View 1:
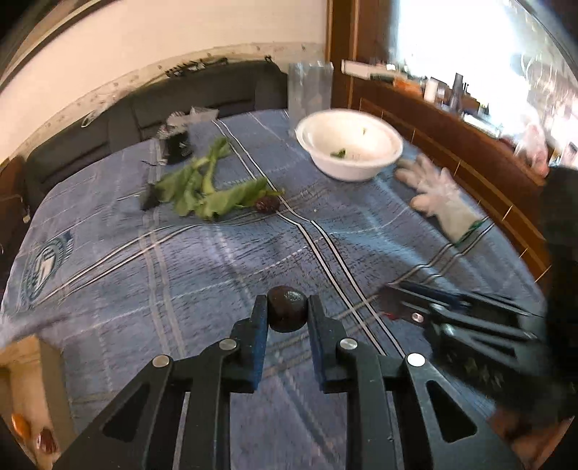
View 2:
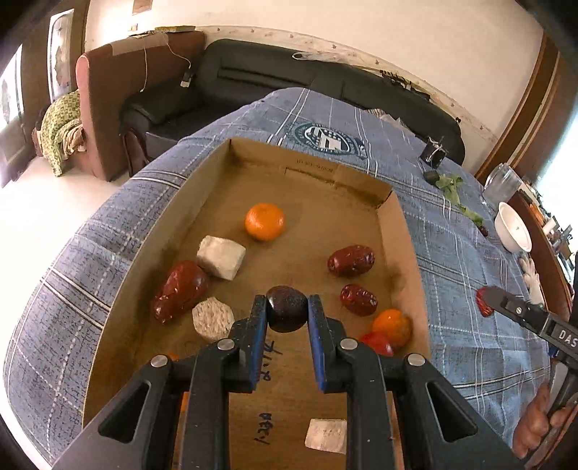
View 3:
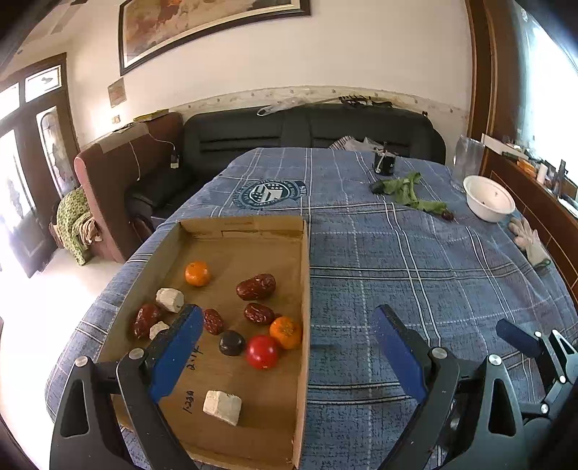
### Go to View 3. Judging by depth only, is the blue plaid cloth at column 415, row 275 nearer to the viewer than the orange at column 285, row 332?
No.

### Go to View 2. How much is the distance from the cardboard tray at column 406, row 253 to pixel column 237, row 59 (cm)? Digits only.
149.8

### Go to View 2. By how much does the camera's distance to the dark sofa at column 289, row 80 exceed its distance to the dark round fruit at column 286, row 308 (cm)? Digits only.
93.5

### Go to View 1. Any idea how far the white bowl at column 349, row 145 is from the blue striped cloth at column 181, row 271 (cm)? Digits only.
30.0

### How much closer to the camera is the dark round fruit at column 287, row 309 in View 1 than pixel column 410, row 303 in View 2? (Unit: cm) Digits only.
4.9

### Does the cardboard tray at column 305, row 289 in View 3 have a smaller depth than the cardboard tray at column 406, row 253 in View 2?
No.

